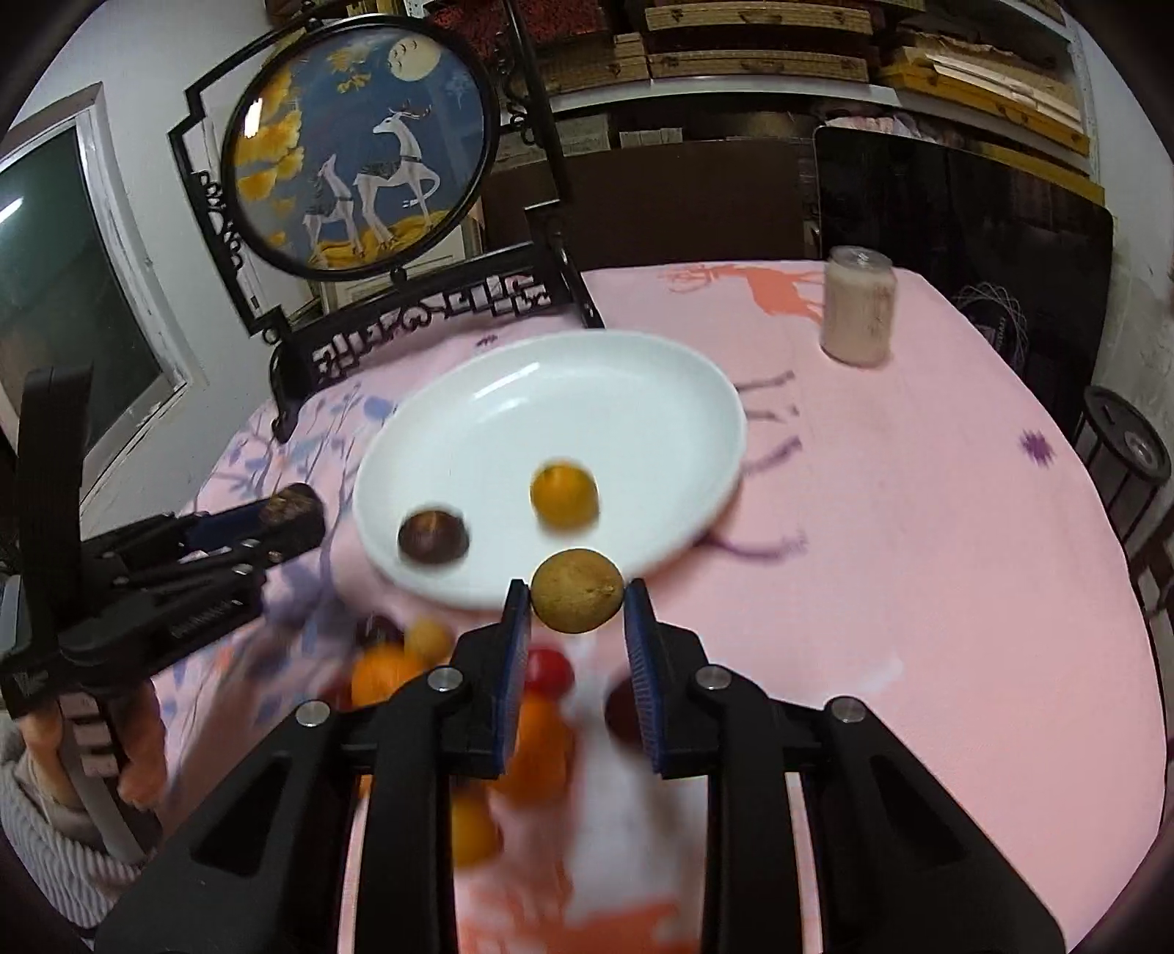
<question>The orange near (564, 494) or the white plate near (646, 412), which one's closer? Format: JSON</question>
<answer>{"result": "orange"}</answer>
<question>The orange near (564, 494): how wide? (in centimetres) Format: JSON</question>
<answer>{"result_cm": 3.5}</answer>
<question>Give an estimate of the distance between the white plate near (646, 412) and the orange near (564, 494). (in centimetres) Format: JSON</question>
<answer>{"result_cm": 11.3}</answer>
